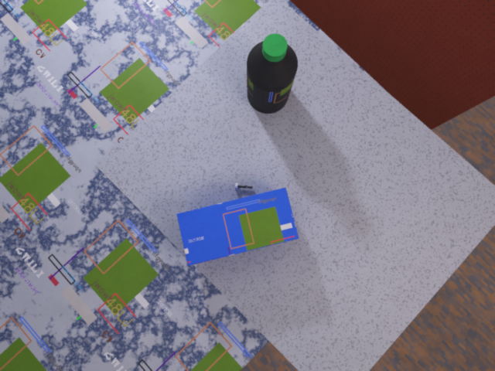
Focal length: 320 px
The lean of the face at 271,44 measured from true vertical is 90 deg.
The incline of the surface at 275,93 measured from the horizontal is 90 deg.
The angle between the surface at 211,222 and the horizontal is 0 deg.
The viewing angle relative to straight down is 8 deg.
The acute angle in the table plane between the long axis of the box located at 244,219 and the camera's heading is 77 deg.
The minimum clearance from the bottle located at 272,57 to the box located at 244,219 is 5.2 inches.
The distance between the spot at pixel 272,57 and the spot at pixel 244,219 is 8.3 inches.
